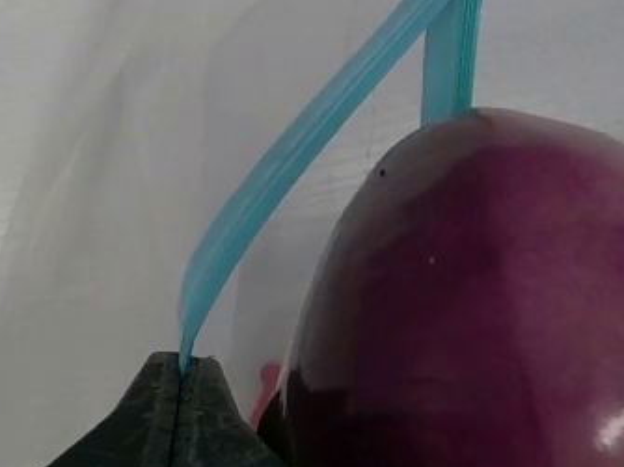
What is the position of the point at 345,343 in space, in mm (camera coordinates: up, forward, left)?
(-13, 89, -4)

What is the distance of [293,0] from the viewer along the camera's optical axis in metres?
0.294

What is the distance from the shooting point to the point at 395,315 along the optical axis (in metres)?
0.085

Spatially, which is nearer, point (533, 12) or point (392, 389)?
point (392, 389)

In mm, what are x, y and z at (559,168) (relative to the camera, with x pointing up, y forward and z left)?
(7, 87, -28)

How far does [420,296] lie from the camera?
0.273ft

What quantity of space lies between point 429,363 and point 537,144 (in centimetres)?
3.0

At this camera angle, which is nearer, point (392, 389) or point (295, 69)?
point (392, 389)

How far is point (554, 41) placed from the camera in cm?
30.9

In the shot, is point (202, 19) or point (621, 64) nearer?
point (202, 19)

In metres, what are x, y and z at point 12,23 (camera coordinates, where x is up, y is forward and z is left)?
(0.082, 0.278, 0.117)

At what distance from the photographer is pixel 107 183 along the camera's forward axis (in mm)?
283

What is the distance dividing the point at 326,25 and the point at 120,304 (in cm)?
13.7

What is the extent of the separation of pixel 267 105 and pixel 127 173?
0.201ft

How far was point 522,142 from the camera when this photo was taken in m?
0.092

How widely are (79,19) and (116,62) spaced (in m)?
0.022

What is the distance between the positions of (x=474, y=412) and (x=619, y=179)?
0.105ft

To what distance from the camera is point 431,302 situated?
82 mm

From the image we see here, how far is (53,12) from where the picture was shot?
280mm

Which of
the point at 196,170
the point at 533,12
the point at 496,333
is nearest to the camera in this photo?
the point at 496,333

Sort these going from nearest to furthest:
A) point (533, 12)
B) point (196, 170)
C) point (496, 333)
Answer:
point (496, 333), point (196, 170), point (533, 12)

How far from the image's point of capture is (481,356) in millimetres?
77
